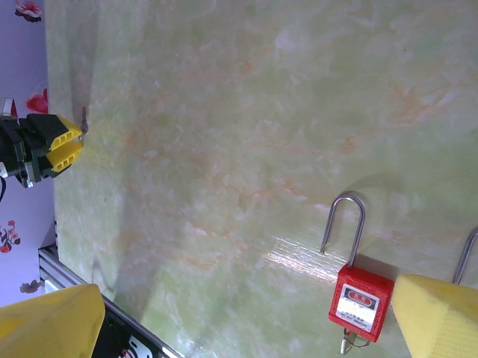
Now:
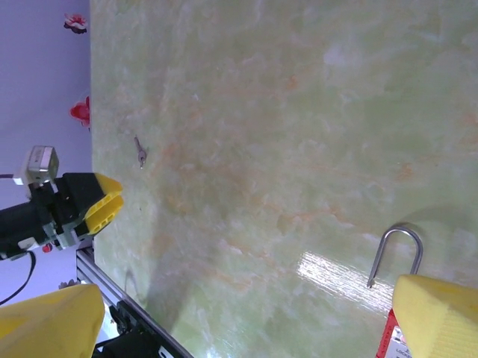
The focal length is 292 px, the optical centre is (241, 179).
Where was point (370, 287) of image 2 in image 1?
[322, 253]
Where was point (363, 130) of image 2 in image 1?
[311, 109]
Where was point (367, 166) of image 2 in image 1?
[317, 142]
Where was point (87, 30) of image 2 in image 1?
[41, 18]
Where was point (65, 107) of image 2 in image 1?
[21, 98]
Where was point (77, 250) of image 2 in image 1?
[39, 249]
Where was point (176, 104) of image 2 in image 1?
[138, 91]
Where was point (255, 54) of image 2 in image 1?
[212, 40]
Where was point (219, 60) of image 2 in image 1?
[178, 47]
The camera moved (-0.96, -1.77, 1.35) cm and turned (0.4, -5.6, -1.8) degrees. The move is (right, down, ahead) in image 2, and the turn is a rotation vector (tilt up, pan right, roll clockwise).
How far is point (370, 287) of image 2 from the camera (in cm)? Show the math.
In image 1: (322, 253)
Lens distortion: small
Corrected for the turn = (322, 253) rotated by (-0.4, 5.6, 1.8) degrees = (351, 261)
Disparity in y = 261 - 287 = -26 px
Pixels from centre = 261 - 179 = 82 px
Depth = (focal length * move down - pixels from centre * move ahead) / disparity = (292 * (-1.77) - 82 * 1.35) / (-26) = (-516.84 - 110.7) / (-26) = -627.54 / (-26) = 24.1 cm
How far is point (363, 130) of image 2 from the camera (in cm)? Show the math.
In image 1: (311, 109)
Lens distortion: small
Corrected for the turn = (311, 109) rotated by (-0.4, 5.6, 1.8) degrees = (344, 112)
Disparity in x = 344 - 363 = -19 px
Pixels from centre = 344 - 241 = 103 px
Depth = (focal length * move right - pixels from centre * move ahead) / disparity = (292 * (-0.96) - 103 * 1.35) / (-19) = (-280.32 - 139.05) / (-19) = -419.37 / (-19) = 22.1 cm
